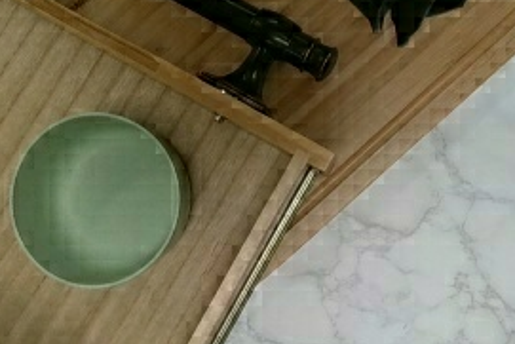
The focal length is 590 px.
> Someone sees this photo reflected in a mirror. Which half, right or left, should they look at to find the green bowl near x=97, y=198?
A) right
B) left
A
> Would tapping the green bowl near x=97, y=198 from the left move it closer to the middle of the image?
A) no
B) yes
B
